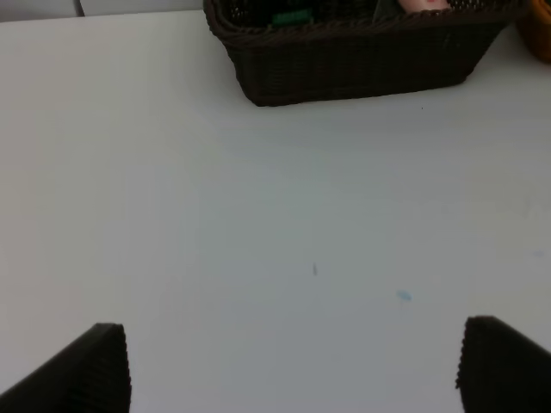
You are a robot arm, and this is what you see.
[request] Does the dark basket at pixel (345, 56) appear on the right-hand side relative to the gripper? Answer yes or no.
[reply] Yes
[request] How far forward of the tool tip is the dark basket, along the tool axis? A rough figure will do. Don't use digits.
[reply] Forty centimetres
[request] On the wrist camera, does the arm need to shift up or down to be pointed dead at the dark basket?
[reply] Up
